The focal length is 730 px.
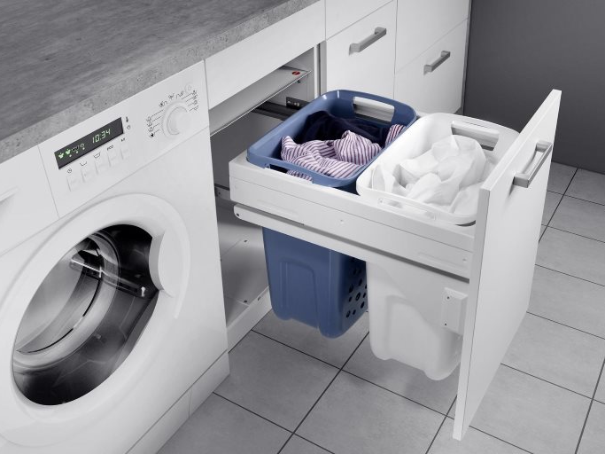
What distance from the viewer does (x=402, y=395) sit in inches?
74.9

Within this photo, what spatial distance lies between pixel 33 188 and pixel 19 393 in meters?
0.39

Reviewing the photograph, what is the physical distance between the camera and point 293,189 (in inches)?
61.5

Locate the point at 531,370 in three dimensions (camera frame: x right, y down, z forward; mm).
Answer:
(616, 385, 1972)

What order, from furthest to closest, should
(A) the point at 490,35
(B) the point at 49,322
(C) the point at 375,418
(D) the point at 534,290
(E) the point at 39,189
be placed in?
(A) the point at 490,35, (D) the point at 534,290, (C) the point at 375,418, (B) the point at 49,322, (E) the point at 39,189

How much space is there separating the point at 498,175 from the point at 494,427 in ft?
2.69

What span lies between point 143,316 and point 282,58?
0.70m

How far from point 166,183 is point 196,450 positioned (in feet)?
2.29

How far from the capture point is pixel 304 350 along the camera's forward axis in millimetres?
2051

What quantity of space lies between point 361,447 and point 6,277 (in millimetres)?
968

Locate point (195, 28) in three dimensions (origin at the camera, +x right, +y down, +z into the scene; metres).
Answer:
(-0.22, -0.41, 1.53)

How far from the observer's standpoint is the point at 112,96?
1281 millimetres

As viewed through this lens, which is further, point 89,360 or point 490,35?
point 490,35

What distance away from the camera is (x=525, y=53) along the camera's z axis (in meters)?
2.79

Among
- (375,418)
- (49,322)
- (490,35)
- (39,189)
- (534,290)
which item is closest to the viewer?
(39,189)

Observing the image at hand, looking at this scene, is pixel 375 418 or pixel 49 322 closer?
pixel 49 322

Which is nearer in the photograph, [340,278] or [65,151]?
[65,151]

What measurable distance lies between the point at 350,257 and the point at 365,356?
41cm

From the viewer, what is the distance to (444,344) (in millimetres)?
1647

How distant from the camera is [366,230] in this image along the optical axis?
1509 millimetres

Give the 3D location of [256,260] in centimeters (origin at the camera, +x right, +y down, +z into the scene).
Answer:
(-14, 10, 227)

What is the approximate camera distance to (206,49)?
148 cm

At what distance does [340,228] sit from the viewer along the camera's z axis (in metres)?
1.55
